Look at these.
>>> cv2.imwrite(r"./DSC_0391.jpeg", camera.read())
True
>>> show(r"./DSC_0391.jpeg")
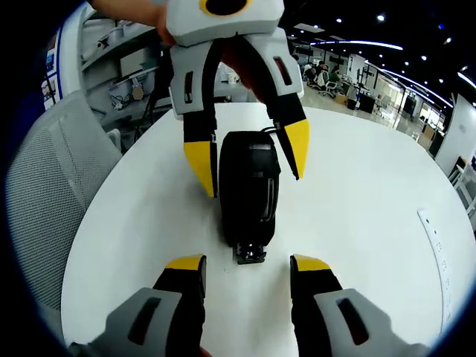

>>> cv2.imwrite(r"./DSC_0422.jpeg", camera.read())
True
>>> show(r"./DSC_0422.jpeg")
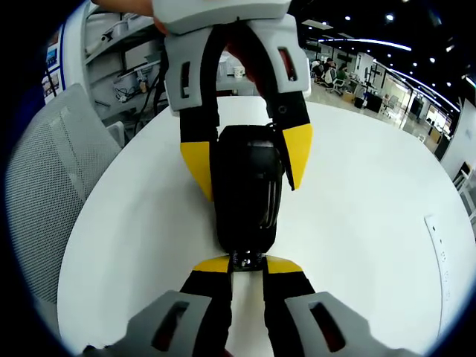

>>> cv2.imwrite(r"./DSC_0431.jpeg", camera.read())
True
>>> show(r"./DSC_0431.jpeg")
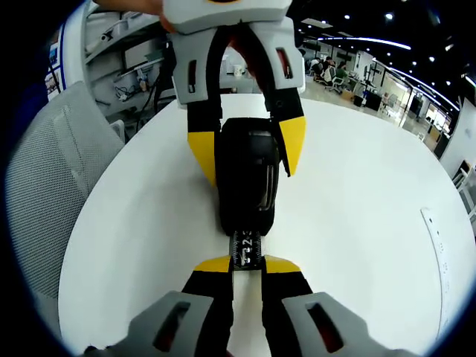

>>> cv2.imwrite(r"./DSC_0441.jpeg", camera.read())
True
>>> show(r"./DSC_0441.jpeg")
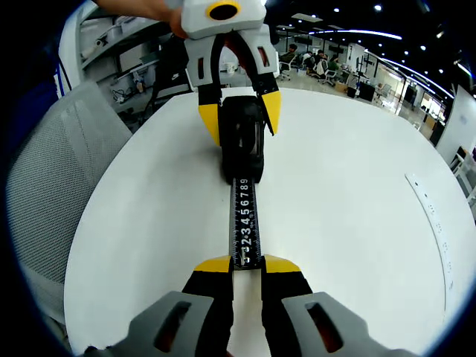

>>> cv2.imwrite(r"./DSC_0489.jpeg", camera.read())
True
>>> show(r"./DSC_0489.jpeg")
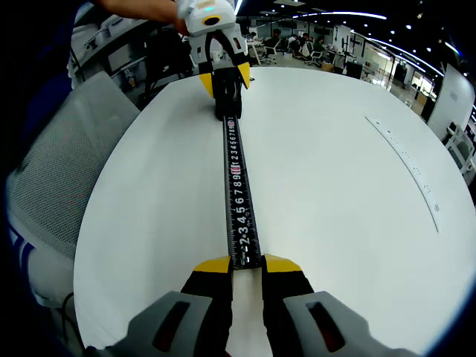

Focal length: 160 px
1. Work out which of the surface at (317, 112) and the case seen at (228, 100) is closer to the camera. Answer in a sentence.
Of the surface at (317, 112) and the case seen at (228, 100), the one in front from the camera's view is the case seen at (228, 100).
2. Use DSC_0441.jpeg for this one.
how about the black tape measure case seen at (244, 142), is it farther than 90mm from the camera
Yes.
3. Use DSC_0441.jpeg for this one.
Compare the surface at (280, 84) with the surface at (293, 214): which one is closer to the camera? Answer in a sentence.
When the surface at (280, 84) and the surface at (293, 214) are compared by distance to the camera, the closer is the surface at (293, 214).
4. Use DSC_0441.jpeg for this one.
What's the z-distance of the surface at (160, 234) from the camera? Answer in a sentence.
The range from the camera to the surface at (160, 234) is 142mm.
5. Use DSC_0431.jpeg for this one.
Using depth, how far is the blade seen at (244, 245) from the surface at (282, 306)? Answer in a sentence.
The blade seen at (244, 245) and the surface at (282, 306) are 68mm apart.
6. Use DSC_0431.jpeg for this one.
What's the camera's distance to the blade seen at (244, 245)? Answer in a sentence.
The camera is separated from the blade seen at (244, 245) by 119mm.
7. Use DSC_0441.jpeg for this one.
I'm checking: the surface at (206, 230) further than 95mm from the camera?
Yes.
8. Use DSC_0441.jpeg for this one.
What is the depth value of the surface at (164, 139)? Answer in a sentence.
From the lens, the surface at (164, 139) is about 268mm away.
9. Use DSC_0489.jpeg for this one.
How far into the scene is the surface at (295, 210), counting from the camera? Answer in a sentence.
The surface at (295, 210) sits 154mm from the camera.
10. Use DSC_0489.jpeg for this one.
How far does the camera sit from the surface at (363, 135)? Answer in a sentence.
From the lens, the surface at (363, 135) is about 227mm away.
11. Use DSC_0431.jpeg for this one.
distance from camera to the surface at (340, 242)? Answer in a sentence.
The surface at (340, 242) is at a depth of 133mm.
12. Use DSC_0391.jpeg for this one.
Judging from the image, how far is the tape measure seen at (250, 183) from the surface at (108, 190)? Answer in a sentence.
Measured point to point, the tape measure seen at (250, 183) and the surface at (108, 190) are 246mm apart.
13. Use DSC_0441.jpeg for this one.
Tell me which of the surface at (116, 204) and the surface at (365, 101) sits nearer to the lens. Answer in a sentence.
Measured from the camera, the closer of the surface at (116, 204) and the surface at (365, 101) is the surface at (116, 204).
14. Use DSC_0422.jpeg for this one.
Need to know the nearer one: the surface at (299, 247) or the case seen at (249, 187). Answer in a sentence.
In the comparison between the surface at (299, 247) and the case seen at (249, 187), the closer to the camera is the case seen at (249, 187).
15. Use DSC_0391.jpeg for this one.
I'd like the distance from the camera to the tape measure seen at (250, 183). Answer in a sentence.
The distance between the camera and the tape measure seen at (250, 183) comes out to 107mm.
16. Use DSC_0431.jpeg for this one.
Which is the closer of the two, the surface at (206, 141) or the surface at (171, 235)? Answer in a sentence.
Of the surface at (171, 235) and the surface at (206, 141), the one nearer the lens is the surface at (206, 141).
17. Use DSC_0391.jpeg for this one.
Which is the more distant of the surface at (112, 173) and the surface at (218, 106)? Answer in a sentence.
Between the surface at (112, 173) and the surface at (218, 106), the greater distance from the camera belongs to the surface at (218, 106).
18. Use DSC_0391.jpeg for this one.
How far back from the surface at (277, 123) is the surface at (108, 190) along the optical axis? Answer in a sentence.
Compared with the surface at (277, 123), the surface at (108, 190) is farther from the lens by 80mm.
